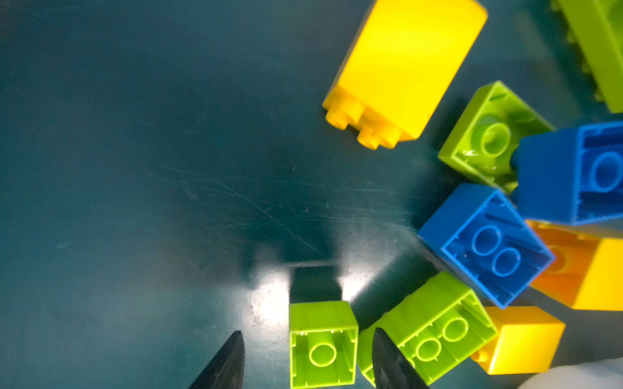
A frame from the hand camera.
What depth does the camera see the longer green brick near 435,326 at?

about 109mm

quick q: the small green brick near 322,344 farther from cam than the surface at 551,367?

no

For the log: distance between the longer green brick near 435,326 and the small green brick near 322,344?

about 58mm

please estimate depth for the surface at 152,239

about 104mm

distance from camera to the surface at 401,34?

about 65mm

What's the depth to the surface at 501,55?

about 98mm

